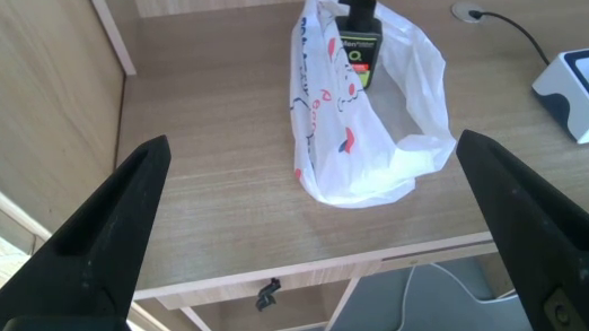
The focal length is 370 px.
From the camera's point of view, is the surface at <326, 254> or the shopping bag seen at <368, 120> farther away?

surface at <326, 254>

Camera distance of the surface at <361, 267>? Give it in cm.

49.8

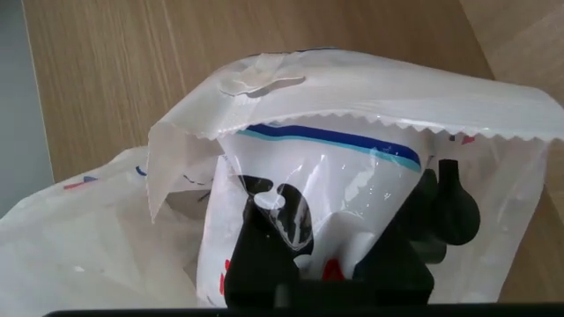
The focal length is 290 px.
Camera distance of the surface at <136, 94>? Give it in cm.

27.6

